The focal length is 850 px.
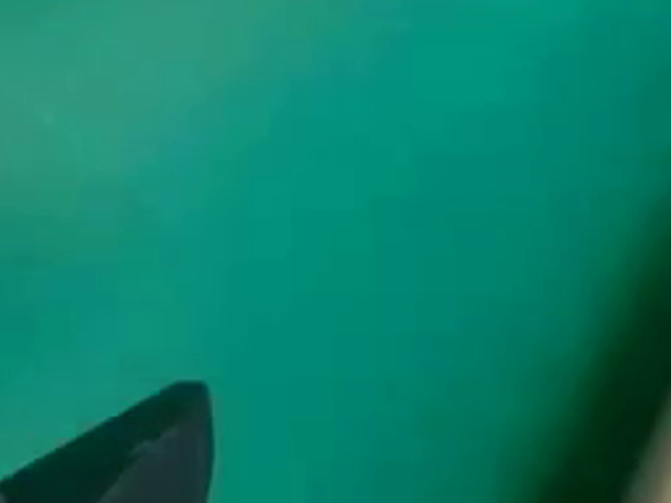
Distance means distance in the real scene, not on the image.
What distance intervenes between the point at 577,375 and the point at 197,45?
0.149 m

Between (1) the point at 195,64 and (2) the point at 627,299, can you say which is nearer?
(1) the point at 195,64

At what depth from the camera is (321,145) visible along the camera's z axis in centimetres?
19.2

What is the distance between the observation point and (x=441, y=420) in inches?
8.64

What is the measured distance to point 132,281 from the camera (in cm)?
16.8

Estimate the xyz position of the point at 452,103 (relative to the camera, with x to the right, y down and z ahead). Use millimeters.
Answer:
(29, -37, 214)

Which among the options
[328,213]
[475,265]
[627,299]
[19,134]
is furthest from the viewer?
[627,299]

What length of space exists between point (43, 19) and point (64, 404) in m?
0.070

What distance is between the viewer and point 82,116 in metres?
0.160

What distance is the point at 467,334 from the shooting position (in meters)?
0.223

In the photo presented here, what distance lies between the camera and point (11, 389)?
6.12 inches

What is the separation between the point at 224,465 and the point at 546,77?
0.441 feet

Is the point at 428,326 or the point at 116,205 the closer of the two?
the point at 116,205

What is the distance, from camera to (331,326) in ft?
0.645

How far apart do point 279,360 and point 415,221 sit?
49 mm

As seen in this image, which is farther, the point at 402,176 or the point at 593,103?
the point at 593,103

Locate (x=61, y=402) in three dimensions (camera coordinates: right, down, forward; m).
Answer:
(-0.051, 0.028, 0.161)

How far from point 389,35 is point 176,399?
12.5 cm

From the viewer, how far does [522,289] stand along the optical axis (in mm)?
234

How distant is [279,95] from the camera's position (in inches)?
7.26

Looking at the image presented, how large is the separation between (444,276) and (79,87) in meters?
0.101

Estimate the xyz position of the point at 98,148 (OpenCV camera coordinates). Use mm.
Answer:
(-44, -19, 162)

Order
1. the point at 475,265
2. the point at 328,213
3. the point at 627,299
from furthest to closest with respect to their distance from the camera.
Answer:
1. the point at 627,299
2. the point at 475,265
3. the point at 328,213
